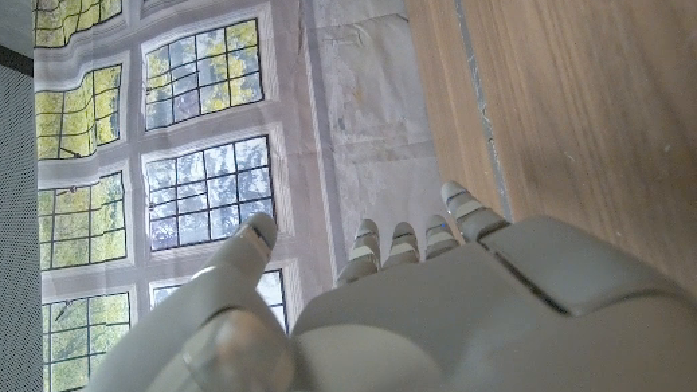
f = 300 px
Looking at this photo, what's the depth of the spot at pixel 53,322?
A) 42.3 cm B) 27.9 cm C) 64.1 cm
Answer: C
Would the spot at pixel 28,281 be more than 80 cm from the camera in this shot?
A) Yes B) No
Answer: A
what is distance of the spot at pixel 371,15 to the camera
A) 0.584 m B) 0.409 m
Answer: A
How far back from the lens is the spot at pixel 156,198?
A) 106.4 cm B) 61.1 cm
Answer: B
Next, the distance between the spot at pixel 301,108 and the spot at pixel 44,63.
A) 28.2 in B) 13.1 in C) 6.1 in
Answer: A
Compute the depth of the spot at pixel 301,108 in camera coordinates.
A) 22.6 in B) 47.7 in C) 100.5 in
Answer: A
